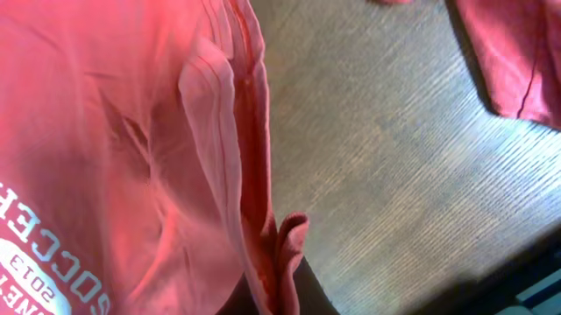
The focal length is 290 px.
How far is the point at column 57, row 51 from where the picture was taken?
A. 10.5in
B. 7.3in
A.

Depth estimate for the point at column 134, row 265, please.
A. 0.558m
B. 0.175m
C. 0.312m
C.

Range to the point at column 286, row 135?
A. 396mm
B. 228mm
B.

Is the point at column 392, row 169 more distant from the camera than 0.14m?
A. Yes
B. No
A.

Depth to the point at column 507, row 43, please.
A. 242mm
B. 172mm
B.

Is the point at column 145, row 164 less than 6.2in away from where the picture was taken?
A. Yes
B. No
B.

